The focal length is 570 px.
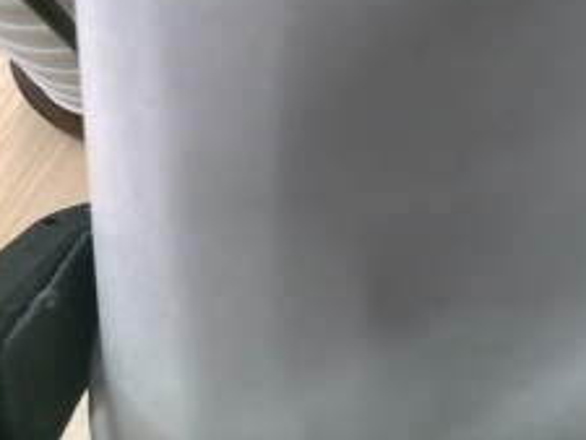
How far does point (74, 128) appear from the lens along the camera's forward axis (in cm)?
23.8

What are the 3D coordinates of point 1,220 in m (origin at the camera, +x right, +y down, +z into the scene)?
(-0.124, 0.000, 0.240)

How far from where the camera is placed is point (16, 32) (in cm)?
17.1

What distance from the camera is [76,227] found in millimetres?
78

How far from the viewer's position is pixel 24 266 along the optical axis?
0.228 ft

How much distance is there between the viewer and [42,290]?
6.7cm

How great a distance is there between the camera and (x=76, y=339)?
0.073 metres

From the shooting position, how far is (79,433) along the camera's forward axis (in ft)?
0.723

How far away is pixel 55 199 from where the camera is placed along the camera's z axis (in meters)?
0.242

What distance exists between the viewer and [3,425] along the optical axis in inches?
2.41
